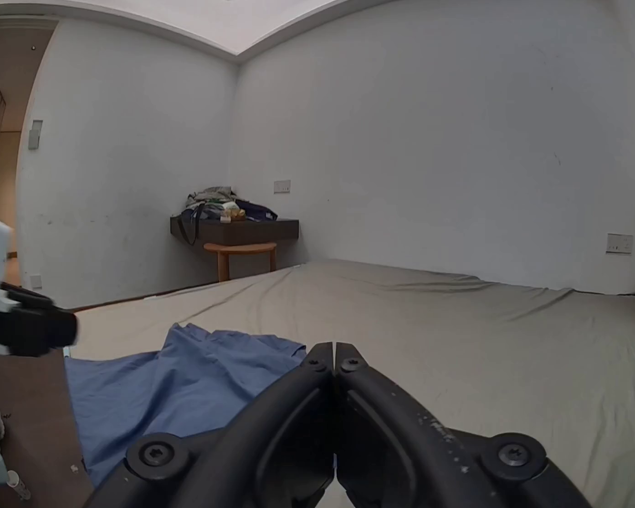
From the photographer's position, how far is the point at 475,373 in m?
0.457

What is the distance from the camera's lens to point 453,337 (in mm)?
629

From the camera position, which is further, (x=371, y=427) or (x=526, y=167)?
(x=526, y=167)

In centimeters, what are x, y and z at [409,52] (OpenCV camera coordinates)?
(54.5, -123.0, 118.8)

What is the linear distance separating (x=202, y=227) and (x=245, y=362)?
4.418 ft

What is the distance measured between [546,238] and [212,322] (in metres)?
1.465

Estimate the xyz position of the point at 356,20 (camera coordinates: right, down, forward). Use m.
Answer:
(0.248, -1.685, 1.344)

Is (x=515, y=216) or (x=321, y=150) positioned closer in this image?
(x=515, y=216)

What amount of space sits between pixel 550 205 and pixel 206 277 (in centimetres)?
264.7

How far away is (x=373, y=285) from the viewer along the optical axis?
3.759 ft

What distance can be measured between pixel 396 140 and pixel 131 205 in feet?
6.573

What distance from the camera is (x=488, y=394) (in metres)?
0.383

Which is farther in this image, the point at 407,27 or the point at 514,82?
the point at 407,27

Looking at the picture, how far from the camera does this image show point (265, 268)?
163.9cm

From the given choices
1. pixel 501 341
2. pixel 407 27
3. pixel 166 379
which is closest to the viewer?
pixel 166 379

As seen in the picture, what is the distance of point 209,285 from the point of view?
1061 millimetres

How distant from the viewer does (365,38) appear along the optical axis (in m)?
1.341

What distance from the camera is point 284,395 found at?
0.073m

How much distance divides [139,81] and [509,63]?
2.646m

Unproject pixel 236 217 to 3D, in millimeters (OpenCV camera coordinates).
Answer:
(-512, -223, 1573)

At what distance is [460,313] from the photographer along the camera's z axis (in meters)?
0.786

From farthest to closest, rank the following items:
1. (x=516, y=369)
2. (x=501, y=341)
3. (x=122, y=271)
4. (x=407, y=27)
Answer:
1. (x=122, y=271)
2. (x=407, y=27)
3. (x=501, y=341)
4. (x=516, y=369)

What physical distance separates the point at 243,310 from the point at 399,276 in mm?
808
